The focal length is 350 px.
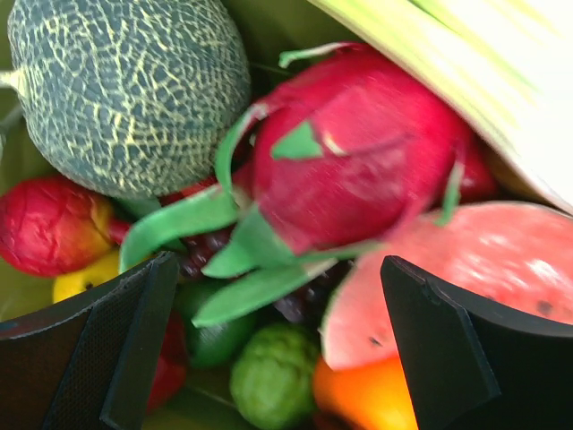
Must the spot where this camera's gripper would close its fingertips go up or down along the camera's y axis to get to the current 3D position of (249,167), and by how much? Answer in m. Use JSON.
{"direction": "up", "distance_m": 0.041}

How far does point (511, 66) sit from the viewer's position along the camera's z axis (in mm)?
125

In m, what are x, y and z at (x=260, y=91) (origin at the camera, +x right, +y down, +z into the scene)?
(-0.016, -0.075, 0.210)

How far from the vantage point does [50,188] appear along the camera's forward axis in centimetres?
20.2

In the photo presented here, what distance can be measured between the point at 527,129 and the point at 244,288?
5.87 inches

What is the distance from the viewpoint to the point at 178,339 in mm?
223

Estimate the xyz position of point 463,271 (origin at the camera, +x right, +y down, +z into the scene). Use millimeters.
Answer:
(82, 26, 163)

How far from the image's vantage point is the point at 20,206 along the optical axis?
19.6 centimetres

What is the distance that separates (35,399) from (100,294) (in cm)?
3.3

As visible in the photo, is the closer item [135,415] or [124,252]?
[135,415]

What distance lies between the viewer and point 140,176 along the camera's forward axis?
0.528 feet

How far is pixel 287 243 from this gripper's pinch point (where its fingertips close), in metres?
0.01

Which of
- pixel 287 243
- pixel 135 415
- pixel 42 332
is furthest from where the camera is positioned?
pixel 287 243

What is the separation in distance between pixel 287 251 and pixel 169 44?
10.2 centimetres

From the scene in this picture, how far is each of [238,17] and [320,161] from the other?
0.354 feet

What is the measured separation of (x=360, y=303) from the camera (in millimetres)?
179

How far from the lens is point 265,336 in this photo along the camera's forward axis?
0.22 meters

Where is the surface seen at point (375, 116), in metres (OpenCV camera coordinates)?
(0.034, -0.038, 0.134)

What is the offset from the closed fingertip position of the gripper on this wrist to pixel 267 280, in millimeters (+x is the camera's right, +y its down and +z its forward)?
(-7, 16, 38)

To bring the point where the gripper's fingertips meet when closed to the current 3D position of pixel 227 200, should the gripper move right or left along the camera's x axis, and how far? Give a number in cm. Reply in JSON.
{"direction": "left", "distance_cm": 2.7}

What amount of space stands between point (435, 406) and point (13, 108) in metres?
0.23

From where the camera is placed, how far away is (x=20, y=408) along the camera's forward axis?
6.3 cm

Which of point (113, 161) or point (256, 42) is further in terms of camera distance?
point (256, 42)

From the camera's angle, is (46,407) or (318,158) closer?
(46,407)

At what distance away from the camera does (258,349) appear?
0.22 m

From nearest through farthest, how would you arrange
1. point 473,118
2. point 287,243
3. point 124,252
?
point 473,118 → point 287,243 → point 124,252

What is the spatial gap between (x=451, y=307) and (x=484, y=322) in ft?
0.04
